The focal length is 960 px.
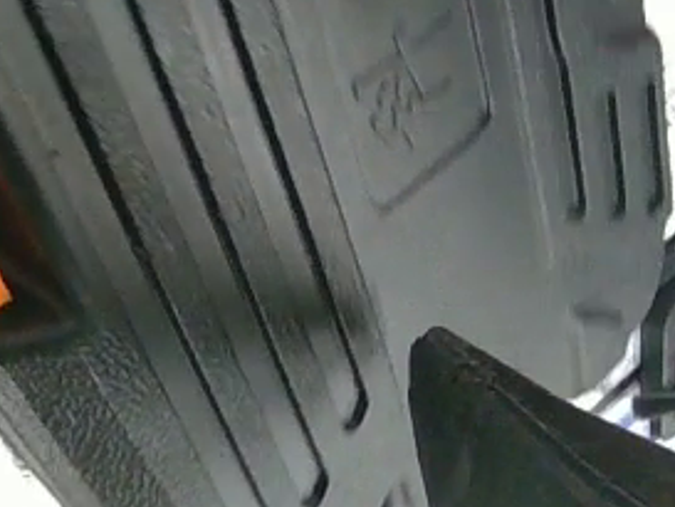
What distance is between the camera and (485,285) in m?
0.178

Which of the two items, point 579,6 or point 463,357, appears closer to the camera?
point 463,357

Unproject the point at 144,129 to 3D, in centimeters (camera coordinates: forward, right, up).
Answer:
(11.4, -2.3, 1.5)

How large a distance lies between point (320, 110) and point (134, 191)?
0.031m

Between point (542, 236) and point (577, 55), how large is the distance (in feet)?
0.112

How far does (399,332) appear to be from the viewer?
0.163 metres

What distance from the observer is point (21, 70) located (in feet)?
0.328

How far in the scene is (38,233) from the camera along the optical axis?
0.109 metres

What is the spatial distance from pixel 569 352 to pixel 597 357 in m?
0.012

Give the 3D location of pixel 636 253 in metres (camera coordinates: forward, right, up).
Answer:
(0.214, 0.062, 0.000)

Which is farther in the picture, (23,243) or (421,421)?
(421,421)

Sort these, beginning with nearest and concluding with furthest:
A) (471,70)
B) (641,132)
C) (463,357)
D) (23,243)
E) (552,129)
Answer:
(23,243) → (463,357) → (471,70) → (552,129) → (641,132)

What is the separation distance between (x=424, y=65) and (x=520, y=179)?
0.037 m

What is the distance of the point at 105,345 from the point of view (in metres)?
0.120

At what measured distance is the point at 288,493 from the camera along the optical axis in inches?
6.23

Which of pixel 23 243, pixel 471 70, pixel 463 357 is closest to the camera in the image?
pixel 23 243

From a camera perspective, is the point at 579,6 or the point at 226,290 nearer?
the point at 226,290

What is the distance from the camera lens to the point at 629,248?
0.689ft

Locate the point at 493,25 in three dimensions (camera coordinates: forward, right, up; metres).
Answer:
(0.154, 0.024, 0.035)

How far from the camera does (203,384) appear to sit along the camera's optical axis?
0.136 metres

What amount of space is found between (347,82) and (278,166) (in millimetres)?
16

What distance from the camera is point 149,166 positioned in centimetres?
11.6
